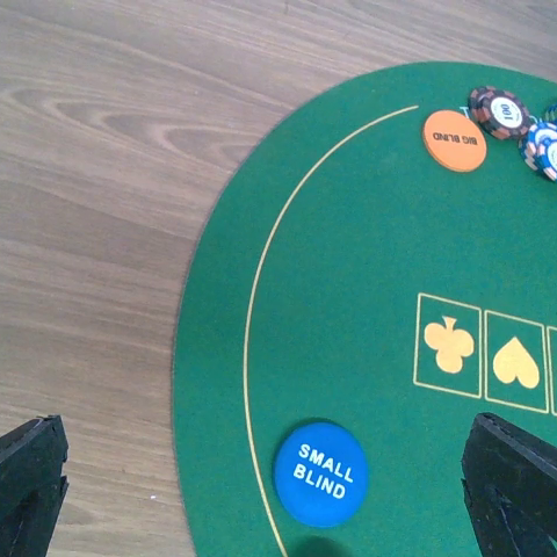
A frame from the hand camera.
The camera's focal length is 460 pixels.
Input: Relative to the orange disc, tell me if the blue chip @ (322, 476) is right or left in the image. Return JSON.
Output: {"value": "left"}
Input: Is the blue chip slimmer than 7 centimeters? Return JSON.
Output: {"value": true}
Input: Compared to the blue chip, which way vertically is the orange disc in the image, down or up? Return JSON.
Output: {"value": "up"}
